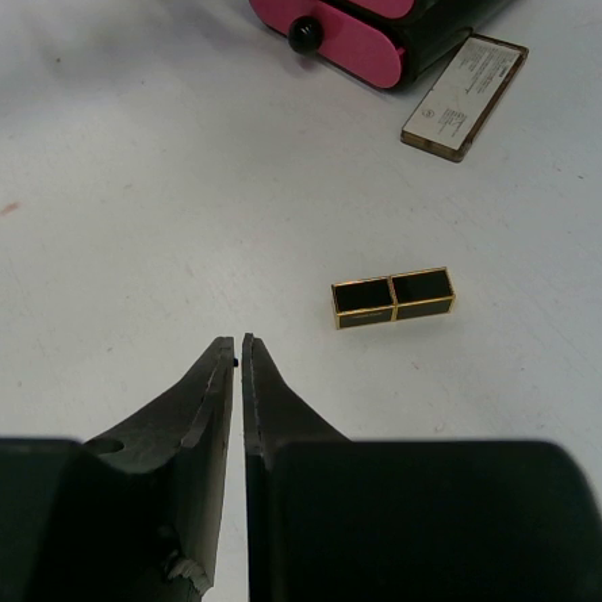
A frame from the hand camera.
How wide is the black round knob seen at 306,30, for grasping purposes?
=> 2.8 centimetres.
